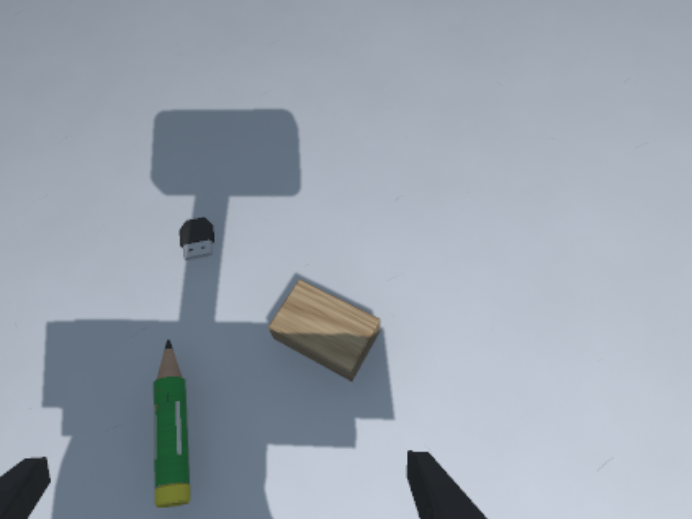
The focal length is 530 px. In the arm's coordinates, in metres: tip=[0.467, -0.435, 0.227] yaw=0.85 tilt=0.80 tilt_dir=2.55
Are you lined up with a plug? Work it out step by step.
Plug: pixel (197, 238)
Spot straight below the gripper: (294, 503)
Error right in the picture ~ -0.058 m
Error up in the picture ~ 0.151 m
Picture right, in the arm's axes = (cos(yaw), sin(yaw)) = (cos(0.85), sin(0.85)) = (0.660, 0.751)
Picture up, in the arm's axes = (-sin(yaw), cos(yaw)) = (-0.751, 0.660)
Move = error right * picture right + error up * picture up = -0.058 * (0.660, 0.751) + 0.151 * (-0.751, 0.660) = (-0.152, 0.056) m
Goal = tip + move = (0.467, -0.435) + (-0.152, 0.056) = (0.315, -0.379) m
Distance to move = sqrt((-0.152)**2 + 0.056**2) = 0.162 m
Lined up (within 0.02 m)? 0.162 >= 0.02, so no
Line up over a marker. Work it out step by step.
Marker: pixel (170, 434)
Spot straight below the gripper: (294, 503)
Error right in the picture ~ -0.060 m
Error up in the picture ~ 0.031 m
Picture right, in the arm's axes = (cos(yaw), sin(yaw)) = (cos(0.85), sin(0.85)) = (0.660, 0.751)
Picture up, in the arm's axes = (-sin(yaw), cos(yaw)) = (-0.751, 0.660)
Move = error right * picture right + error up * picture up = -0.060 * (0.660, 0.751) + 0.031 * (-0.751, 0.660) = (-0.063, -0.025) m
Goal = tip + move = (0.467, -0.435) + (-0.063, -0.025) = (0.404, -0.460) m
Distance to move = sqrt((-0.063)**2 + (-0.025)**2) = 0.068 m
Lined up to begin with (within 0.02 m)? 0.068 >= 0.02, so no
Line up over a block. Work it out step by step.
Block: pixel (326, 329)
Spot straight below the gripper: (294, 503)
Error right in the picture ~ 0.021 m
Error up in the picture ~ 0.081 m
Picture right, in the arm's axes = (cos(yaw), sin(yaw)) = (cos(0.85), sin(0.85)) = (0.660, 0.751)
Picture up, in the arm's axes = (-sin(yaw), cos(yaw)) = (-0.751, 0.660)
Move = error right * picture right + error up * picture up = 0.021 * (0.660, 0.751) + 0.081 * (-0.751, 0.660) = (-0.047, 0.069) m
Goal = tip + move = (0.467, -0.435) + (-0.047, 0.069) = (0.420, -0.366) m
Distance to move = sqrt((-0.047)**2 + 0.069**2) = 0.083 m
Lined up to begin with (within 0.02 m)? 0.083 >= 0.02, so no
